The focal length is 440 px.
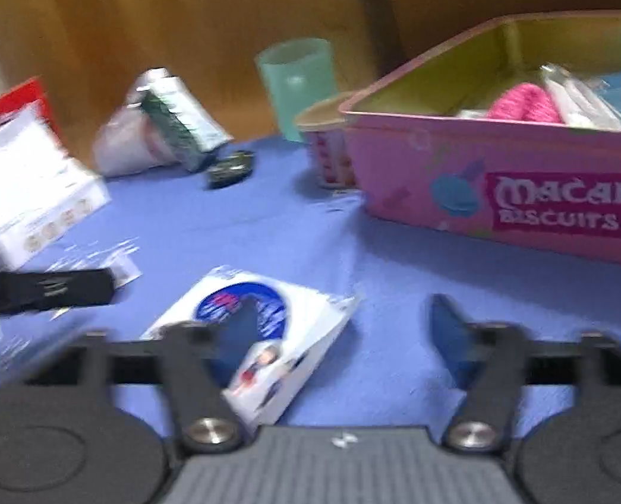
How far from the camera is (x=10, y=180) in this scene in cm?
41.1

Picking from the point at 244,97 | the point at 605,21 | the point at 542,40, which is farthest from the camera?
the point at 244,97

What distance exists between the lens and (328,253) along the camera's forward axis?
26.7cm

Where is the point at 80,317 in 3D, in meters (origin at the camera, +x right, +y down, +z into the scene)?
(-0.168, 0.052, 0.295)

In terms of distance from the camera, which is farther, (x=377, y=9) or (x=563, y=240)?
(x=377, y=9)

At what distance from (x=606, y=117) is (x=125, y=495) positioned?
0.265m

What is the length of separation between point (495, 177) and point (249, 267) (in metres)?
0.161

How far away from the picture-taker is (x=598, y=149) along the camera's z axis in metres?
0.154

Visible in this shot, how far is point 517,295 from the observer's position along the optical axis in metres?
0.191

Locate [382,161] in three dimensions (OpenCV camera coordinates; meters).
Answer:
(0.041, -0.052, 0.249)

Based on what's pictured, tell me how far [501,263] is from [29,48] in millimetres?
793

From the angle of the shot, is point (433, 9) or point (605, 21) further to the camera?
point (433, 9)

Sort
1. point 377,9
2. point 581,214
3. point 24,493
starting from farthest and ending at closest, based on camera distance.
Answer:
point 377,9 > point 581,214 > point 24,493

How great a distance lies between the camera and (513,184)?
197mm

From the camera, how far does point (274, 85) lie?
448 millimetres

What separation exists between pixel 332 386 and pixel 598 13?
0.432 meters

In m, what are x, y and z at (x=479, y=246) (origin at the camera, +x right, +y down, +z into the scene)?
(0.090, -0.002, 0.228)

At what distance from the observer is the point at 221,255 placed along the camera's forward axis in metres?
0.310

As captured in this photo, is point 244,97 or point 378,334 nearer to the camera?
point 378,334

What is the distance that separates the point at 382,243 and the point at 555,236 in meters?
0.099

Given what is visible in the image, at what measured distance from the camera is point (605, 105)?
0.209 m

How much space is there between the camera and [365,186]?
275 mm

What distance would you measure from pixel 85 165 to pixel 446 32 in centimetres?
63.6
